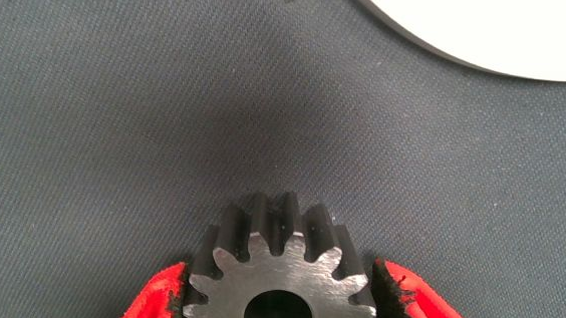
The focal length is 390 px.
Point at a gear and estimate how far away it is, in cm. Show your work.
Position in the image: (277, 278)
Edge pixels: (190, 277), (375, 310)
Size in pixels = sqrt((375 - 190)^2 + (310 - 277)^2) = 188 px
True size: about 3.9 cm
Distance = focal length * true size / size in pixels = 390 * 3.9 / 188 = 8.1 cm
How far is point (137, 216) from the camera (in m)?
0.103
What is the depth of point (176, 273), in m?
0.088
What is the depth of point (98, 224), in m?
0.105
